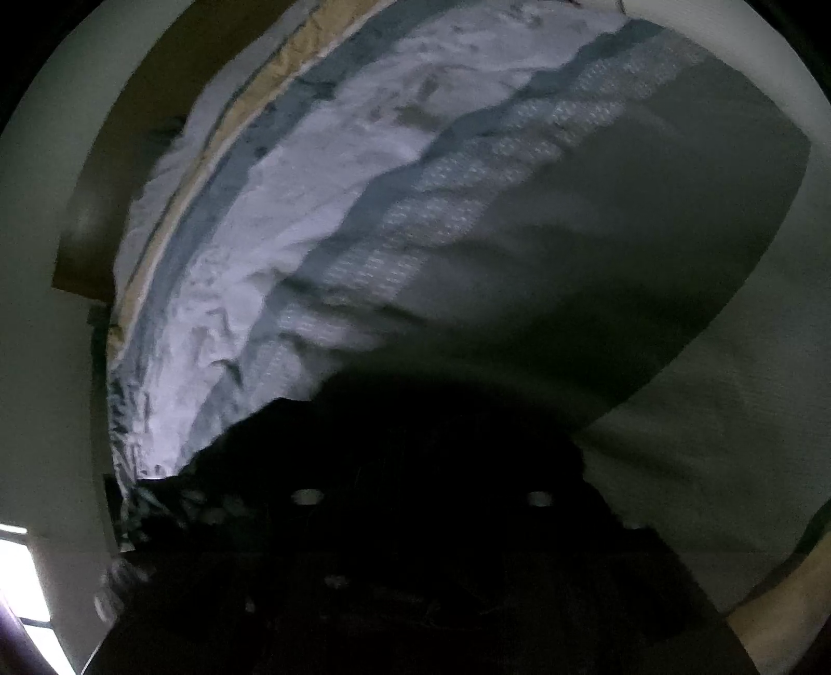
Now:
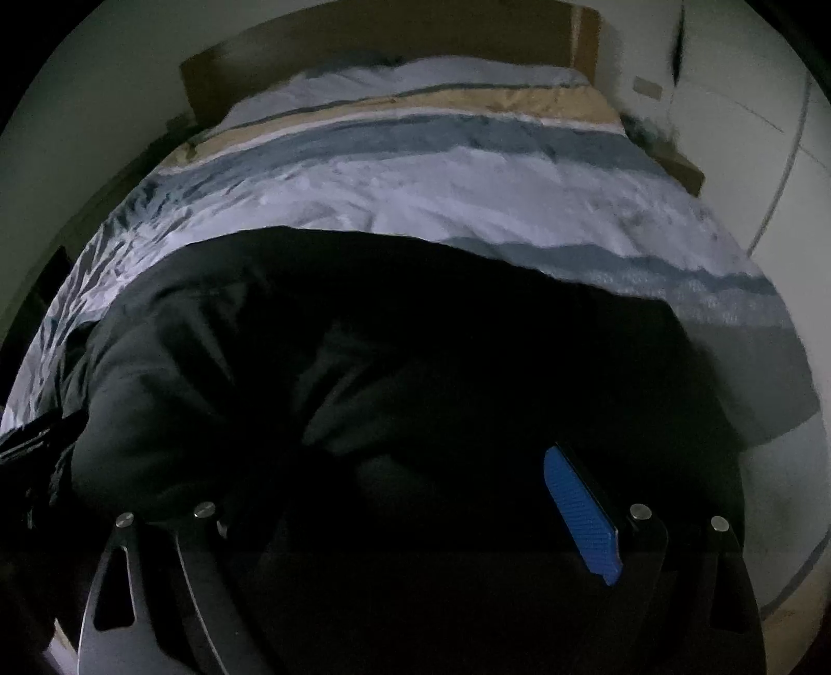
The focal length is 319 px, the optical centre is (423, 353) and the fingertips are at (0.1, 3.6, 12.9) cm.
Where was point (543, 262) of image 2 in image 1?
[341, 250]
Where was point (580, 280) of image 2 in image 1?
[378, 237]
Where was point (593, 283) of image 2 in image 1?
[391, 228]
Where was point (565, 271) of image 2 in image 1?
[362, 242]
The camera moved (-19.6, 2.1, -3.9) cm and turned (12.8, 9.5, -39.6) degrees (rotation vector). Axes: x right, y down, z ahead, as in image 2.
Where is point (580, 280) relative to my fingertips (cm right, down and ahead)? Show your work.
In image 1: (378, 237)
Lens distortion: too large to triangulate
Depth ≈ 30.0 cm
Right of the camera ≈ 16.5 cm
Down from the camera ≈ -7.7 cm
From the fingertips = (right, down, depth) − fingertips = (16.5, -7.7, 30.0) − (0.1, 3.6, 12.9) = (16.4, -11.3, 17.1) cm
Would the fingertips close on that exact spot? no
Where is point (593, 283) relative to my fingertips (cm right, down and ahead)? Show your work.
In image 1: (391, 228)
Lens distortion: too large to triangulate
Depth ≈ 29.6 cm
Right of the camera ≈ 17.9 cm
Down from the camera ≈ -7.4 cm
From the fingertips = (right, down, depth) − fingertips = (17.9, -7.4, 29.6) − (0.1, 3.6, 12.9) = (17.8, -11.0, 16.7) cm
Would the fingertips close on that exact spot? no
